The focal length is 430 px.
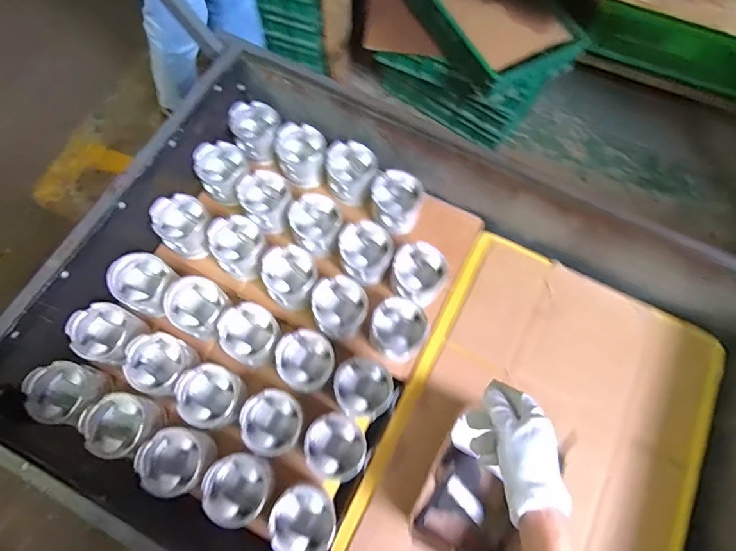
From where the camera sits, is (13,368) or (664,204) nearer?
(13,368)

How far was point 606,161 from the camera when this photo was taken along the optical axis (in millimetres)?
1529

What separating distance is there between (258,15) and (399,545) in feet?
4.293

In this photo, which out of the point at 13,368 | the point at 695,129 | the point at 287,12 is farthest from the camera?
the point at 695,129

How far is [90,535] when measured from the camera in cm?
104.0

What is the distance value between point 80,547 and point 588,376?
121.2cm

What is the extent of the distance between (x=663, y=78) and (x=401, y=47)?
33.87 inches

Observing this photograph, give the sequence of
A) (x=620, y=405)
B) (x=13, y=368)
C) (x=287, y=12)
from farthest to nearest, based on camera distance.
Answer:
(x=287, y=12)
(x=620, y=405)
(x=13, y=368)

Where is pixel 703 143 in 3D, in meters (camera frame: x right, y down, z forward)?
(1.119, -0.441, 1.437)

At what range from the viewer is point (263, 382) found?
730 mm

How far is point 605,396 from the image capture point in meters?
0.760

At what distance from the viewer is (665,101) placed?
141.7 centimetres

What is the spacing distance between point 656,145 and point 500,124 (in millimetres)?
565

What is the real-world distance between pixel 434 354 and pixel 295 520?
13.46 inches

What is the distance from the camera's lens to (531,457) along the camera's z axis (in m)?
0.404

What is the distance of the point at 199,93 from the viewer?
740mm

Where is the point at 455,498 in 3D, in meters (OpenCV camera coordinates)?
(0.135, 0.345, 0.665)

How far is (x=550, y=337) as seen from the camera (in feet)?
2.608

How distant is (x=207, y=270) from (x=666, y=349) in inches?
34.86

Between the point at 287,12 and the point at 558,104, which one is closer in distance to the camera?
the point at 287,12

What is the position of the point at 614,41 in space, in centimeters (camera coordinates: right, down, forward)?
(78.2, -74.4, 136.7)

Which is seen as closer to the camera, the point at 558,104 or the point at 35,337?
the point at 35,337

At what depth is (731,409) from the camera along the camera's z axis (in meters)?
0.748
